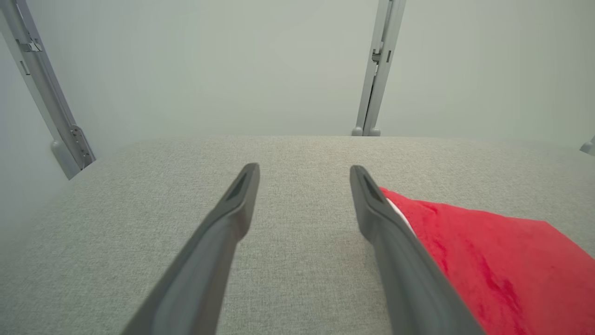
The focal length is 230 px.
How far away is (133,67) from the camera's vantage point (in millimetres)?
660

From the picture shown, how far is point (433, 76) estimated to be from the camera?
0.745 meters

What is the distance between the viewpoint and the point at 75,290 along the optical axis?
7.27 inches

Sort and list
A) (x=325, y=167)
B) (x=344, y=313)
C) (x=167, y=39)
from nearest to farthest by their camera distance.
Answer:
(x=344, y=313)
(x=325, y=167)
(x=167, y=39)

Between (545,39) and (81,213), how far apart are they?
1.250m

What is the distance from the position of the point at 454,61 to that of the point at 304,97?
503 mm

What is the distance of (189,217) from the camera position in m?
0.255

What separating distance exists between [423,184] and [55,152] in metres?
0.928

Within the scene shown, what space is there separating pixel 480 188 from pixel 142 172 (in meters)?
0.495

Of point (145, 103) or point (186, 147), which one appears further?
point (145, 103)

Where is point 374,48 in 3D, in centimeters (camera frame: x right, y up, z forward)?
(23.8, 34.5, 69.2)

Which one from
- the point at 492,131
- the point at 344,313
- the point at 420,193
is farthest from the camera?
the point at 492,131

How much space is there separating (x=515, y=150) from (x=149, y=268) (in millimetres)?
645

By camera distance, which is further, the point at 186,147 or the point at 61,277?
the point at 186,147

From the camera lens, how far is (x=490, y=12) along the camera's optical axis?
0.649 m

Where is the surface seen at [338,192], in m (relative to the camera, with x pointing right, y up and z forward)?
(0.055, -0.043, 0.298)

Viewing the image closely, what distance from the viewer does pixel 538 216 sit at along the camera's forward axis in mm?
278

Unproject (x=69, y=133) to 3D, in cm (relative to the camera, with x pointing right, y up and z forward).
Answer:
(-76.0, 8.9, 72.1)

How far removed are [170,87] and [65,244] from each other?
1.944ft

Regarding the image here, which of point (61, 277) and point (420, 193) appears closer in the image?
point (61, 277)

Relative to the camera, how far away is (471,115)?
2.715 ft

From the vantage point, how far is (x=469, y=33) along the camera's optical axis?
67.7 cm

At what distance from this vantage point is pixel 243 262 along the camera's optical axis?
21.3cm
